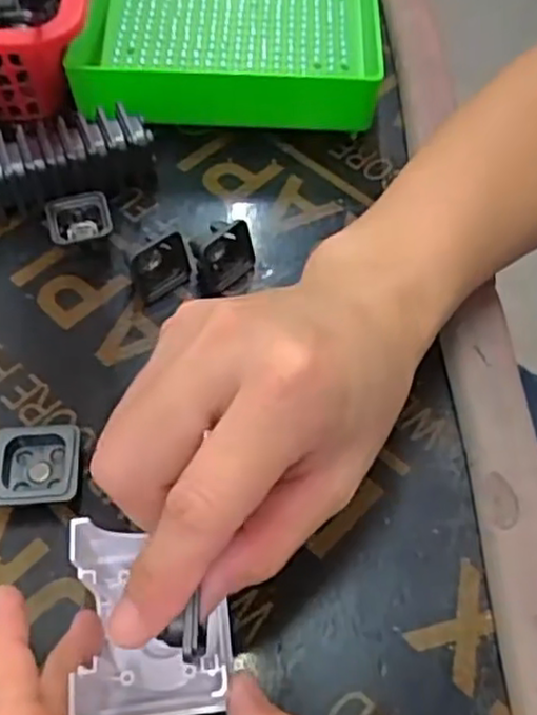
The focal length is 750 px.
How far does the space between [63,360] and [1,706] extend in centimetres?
15.6

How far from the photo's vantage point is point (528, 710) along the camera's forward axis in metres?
0.233

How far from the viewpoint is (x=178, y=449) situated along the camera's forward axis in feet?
0.623

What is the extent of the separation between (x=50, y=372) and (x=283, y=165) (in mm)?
153

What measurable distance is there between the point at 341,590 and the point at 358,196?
0.617 ft

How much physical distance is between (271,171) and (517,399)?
0.158 meters

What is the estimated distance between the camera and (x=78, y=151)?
33.2 cm

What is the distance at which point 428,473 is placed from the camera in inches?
11.11

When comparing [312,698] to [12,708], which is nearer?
[12,708]

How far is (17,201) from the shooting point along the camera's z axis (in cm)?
33.7

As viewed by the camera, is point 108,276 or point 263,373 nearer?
point 263,373

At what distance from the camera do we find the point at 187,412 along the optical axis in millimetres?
191

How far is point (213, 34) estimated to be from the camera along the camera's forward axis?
0.402m

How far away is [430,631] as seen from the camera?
0.251 meters

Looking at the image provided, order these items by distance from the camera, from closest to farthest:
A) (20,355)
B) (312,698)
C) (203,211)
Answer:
(312,698), (20,355), (203,211)

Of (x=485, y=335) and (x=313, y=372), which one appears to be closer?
(x=313, y=372)

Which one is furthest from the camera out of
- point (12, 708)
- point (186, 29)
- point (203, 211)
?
point (186, 29)

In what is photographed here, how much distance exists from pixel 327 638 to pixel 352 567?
0.084 feet

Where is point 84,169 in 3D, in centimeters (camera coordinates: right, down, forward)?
(-8.2, -8.4, 33.4)

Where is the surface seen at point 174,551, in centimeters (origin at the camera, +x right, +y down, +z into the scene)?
(-2.4, 4.8, 18.6)

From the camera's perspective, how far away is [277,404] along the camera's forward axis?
185 mm

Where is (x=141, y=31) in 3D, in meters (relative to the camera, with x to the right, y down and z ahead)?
(-0.069, -0.176, 0.403)

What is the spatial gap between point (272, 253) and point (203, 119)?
3.16 inches
